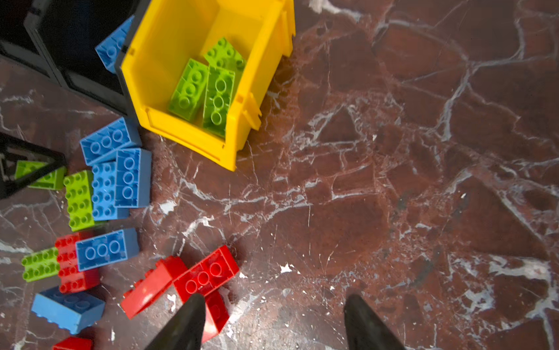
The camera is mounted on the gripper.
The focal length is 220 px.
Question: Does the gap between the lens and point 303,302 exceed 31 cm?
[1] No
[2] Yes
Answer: [1]

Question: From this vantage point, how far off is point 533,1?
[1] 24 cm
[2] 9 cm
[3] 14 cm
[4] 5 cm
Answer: [1]

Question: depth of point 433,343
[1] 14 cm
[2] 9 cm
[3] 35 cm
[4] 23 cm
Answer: [4]

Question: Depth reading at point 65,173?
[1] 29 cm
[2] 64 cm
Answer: [1]

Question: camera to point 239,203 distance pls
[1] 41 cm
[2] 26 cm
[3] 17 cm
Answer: [2]

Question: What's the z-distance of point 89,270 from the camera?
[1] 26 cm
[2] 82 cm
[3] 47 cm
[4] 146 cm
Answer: [1]

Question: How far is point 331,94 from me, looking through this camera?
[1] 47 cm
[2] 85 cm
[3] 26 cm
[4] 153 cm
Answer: [3]

